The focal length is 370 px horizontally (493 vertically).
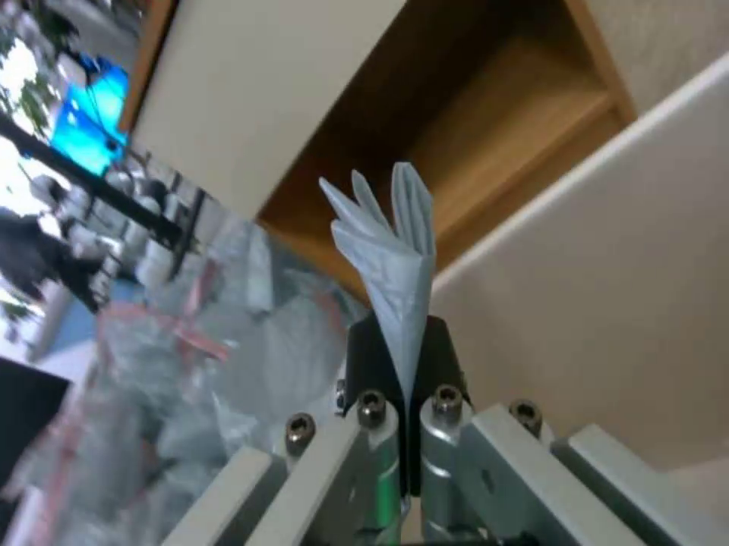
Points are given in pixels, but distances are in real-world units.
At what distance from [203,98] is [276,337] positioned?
259 millimetres

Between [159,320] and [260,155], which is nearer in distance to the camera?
[260,155]

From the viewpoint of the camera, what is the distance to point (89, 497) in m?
0.647

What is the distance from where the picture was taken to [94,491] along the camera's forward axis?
0.658 m

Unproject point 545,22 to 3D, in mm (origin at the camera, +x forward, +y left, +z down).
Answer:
(500, -246, -258)

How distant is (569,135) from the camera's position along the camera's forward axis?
423 millimetres

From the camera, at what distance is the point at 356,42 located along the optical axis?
362 mm

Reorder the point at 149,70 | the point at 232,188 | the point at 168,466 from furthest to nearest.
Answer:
the point at 168,466, the point at 232,188, the point at 149,70

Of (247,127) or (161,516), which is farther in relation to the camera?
(161,516)

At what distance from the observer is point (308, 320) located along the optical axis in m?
0.568

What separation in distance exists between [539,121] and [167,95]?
1.402 feet

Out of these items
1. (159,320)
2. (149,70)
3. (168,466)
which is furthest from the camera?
(159,320)

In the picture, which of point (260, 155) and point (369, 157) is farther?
point (369, 157)

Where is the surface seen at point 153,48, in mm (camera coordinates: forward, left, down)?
(352, 202, -162)

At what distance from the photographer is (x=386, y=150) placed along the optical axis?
0.709 metres

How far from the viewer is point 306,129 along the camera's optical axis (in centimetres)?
41.8

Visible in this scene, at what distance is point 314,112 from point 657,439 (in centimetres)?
40.0

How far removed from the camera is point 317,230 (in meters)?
0.591

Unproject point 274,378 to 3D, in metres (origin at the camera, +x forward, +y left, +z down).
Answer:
(0.486, 0.119, 0.103)

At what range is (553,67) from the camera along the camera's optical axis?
46.3 centimetres

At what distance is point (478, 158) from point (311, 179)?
0.274 metres

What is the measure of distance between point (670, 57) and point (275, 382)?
553 millimetres

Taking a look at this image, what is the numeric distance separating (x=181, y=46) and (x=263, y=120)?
0.303ft
